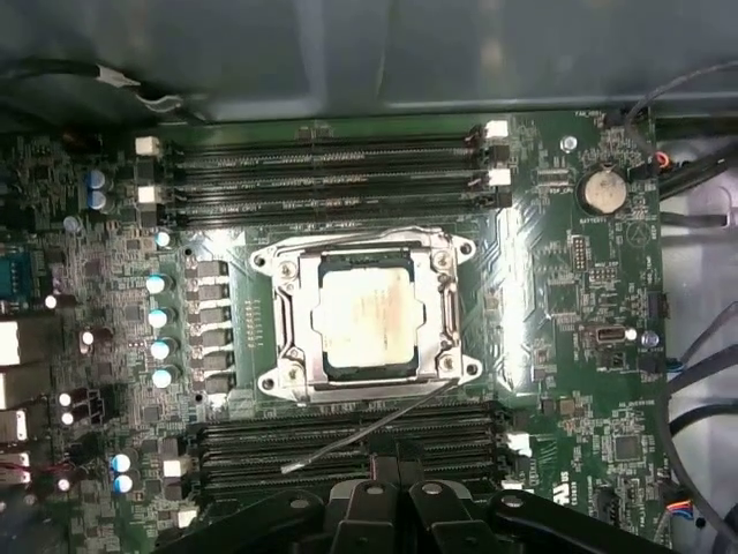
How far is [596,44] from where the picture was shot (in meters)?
0.158

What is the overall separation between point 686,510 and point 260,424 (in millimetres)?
199

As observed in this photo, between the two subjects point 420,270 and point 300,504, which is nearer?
point 300,504

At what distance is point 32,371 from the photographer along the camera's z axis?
0.634 ft

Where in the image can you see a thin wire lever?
(359, 433)

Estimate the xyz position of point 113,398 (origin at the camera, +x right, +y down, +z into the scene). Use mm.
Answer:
(-115, 52, 206)

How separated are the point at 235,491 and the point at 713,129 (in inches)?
11.71

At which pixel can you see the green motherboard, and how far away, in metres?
(554, 347), 0.218 metres

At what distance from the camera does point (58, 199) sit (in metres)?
0.205

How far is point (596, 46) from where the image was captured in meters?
0.159

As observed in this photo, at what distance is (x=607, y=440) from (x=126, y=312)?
23.5cm

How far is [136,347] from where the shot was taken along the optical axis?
0.207m

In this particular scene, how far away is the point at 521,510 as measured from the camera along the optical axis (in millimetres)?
103

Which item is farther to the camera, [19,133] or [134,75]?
[19,133]

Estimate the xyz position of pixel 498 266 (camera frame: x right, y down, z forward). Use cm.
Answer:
(6.2, -0.8, 21.6)

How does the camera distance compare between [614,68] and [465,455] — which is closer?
[614,68]

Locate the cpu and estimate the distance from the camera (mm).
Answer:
(367, 315), 205 mm

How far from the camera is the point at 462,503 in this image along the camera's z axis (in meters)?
0.105

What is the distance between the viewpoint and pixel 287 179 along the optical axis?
208 millimetres

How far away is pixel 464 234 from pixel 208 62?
128 millimetres
